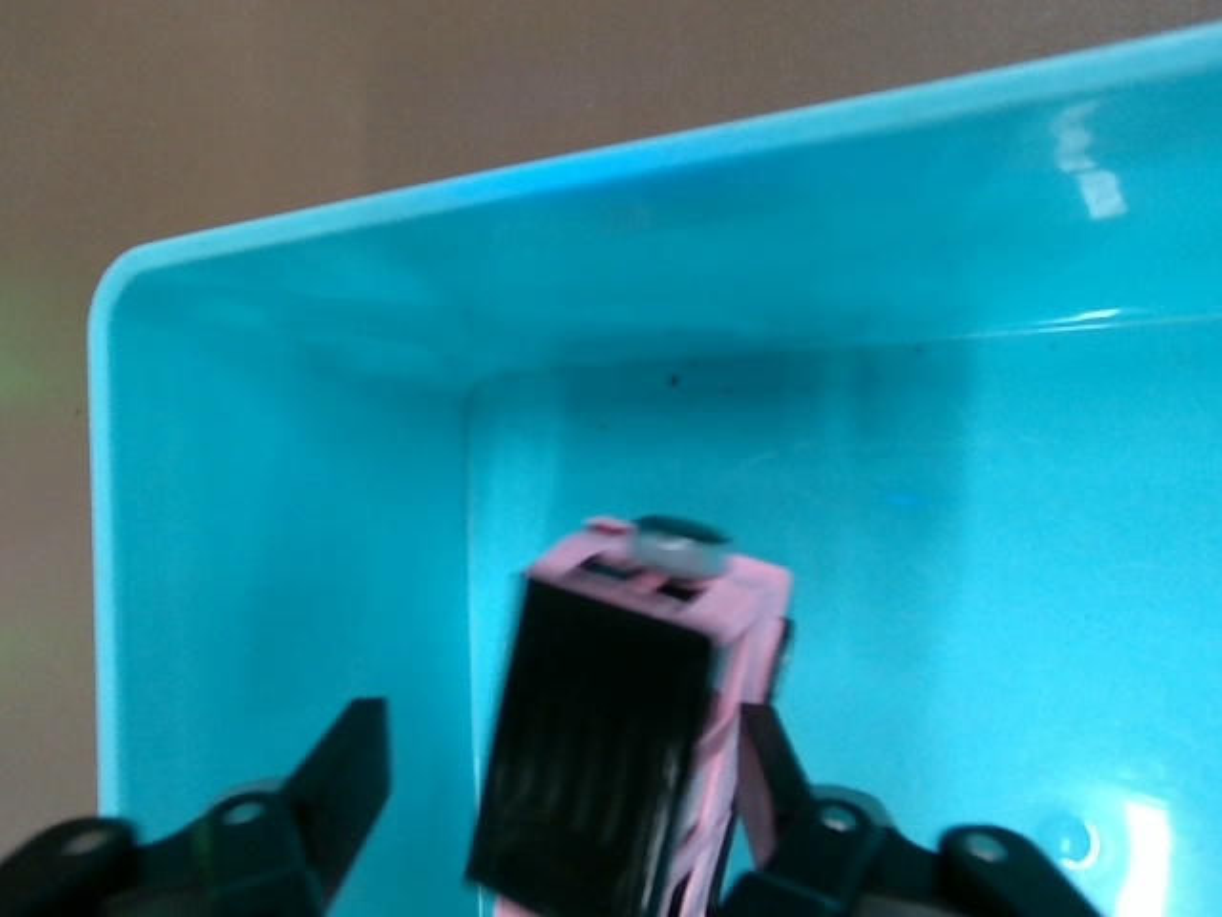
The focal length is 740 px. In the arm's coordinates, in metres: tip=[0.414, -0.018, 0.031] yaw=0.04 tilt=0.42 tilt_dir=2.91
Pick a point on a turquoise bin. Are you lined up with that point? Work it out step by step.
Turquoise bin: pixel (892, 335)
Going straight down, the gripper lands at: (567, 730)
Gap right in the picture ≈ 0.068 m
Gap up in the picture ≈ 0.086 m
Picture right, in the arm's axes = (cos(yaw), sin(yaw)) = (cos(0.04), sin(0.04)) = (0.999, 0.040)
Picture up, in the arm's axes = (-sin(yaw), cos(yaw)) = (-0.040, 0.999)
Move = gap right * picture right + gap up * picture up = 0.068 * (0.999, 0.040) + 0.086 * (-0.040, 0.999) = (0.064, 0.089) m
Target = tip + move = (0.414, -0.018) + (0.064, 0.089) = (0.478, 0.071) m
Length of the move = sqrt(0.064^2 + 0.089^2) = 0.110 m
Lined up (within 0.02 m)? 0.110 >= 0.02, so no
